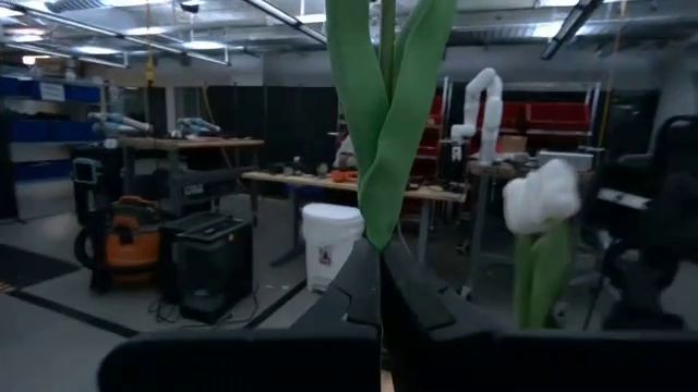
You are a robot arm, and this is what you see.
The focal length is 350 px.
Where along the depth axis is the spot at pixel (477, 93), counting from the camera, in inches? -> ~86.8 in.
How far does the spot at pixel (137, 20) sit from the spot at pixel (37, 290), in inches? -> ~148.6 in.
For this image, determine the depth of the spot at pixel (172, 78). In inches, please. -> ~203.4 in.
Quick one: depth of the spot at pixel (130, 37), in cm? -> ~472.0 cm.
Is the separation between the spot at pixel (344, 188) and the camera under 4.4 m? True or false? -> True.
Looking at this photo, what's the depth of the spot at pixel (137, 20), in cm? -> ~457.0 cm.
